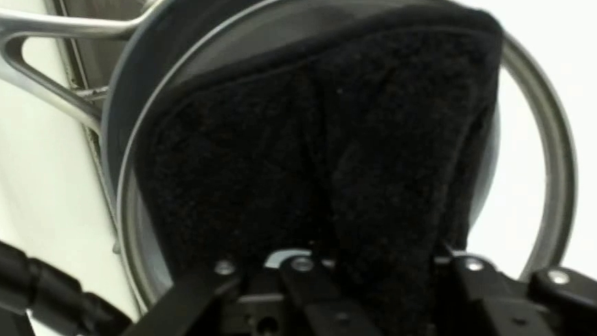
Guess how far the black trivet mat at <308, 148> is from the lens. Give it in metres. Leave out the unit.
Answer:
0.138
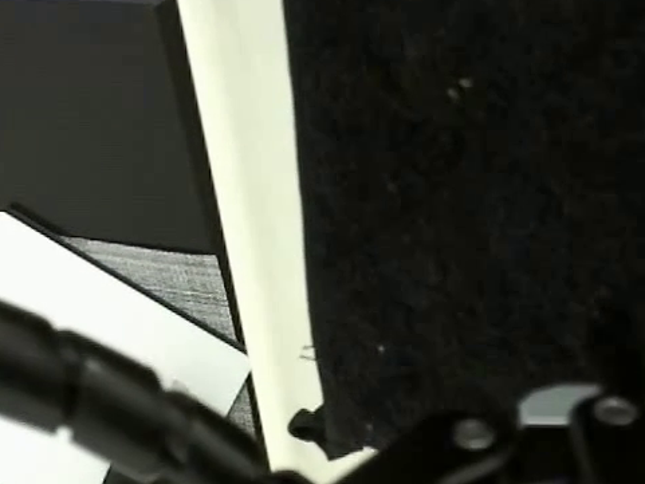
Guess how far the spot at <86, 244> is from the lens. Give it in metres. Leave out the unit.
Answer:
0.704
